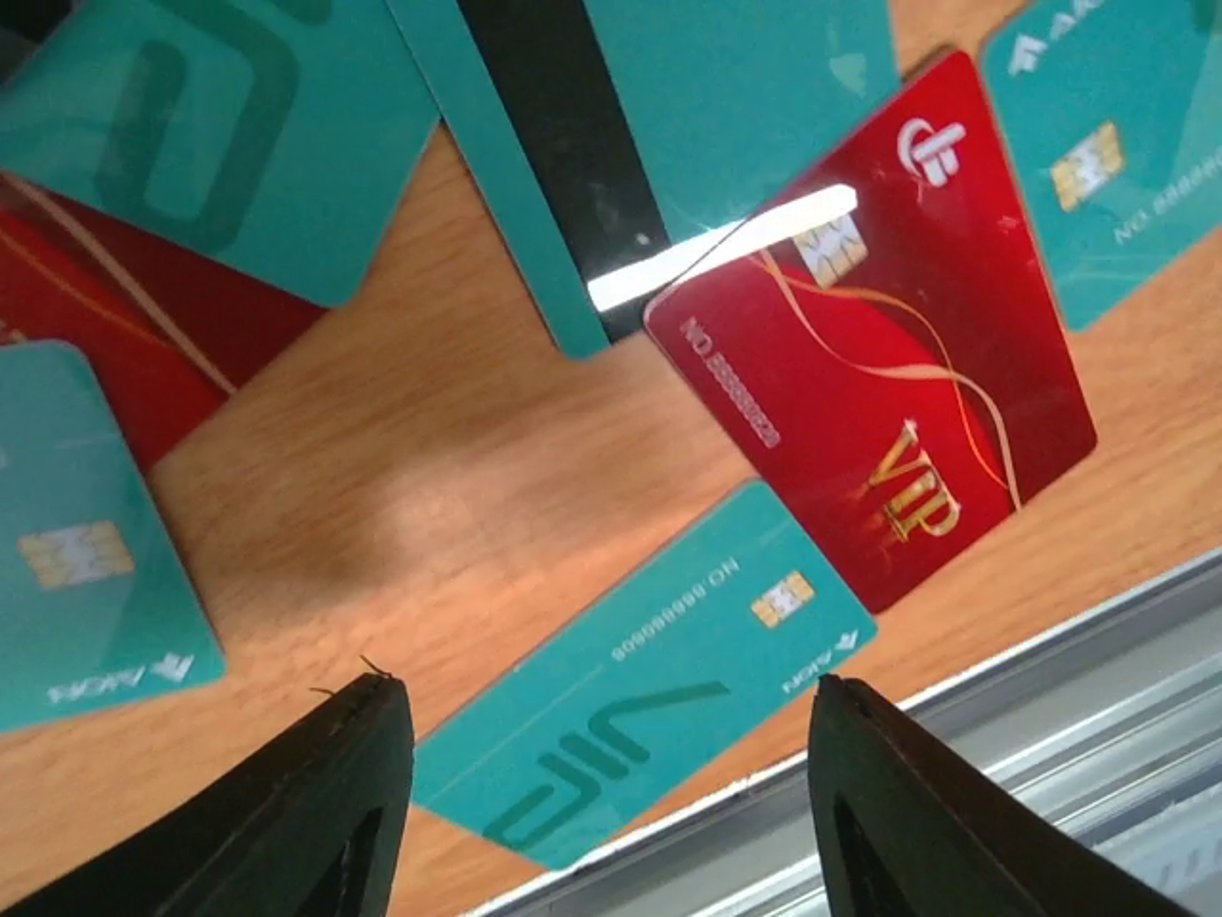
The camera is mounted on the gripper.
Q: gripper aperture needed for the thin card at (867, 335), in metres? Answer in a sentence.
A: The true width of the thin card at (867, 335) is 0.054 metres.
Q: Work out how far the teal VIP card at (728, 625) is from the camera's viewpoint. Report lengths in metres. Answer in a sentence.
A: From where the picture was taken, the teal VIP card at (728, 625) is about 0.136 metres away.
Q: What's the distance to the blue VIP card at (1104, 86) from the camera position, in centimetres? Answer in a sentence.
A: From the lens, the blue VIP card at (1104, 86) is about 10.3 centimetres away.
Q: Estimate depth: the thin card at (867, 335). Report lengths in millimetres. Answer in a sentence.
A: The thin card at (867, 335) is at a depth of 112 millimetres.
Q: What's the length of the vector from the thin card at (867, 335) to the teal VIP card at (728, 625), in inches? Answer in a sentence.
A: Taking depth into account, the thin card at (867, 335) and the teal VIP card at (728, 625) are 2.2 inches apart.
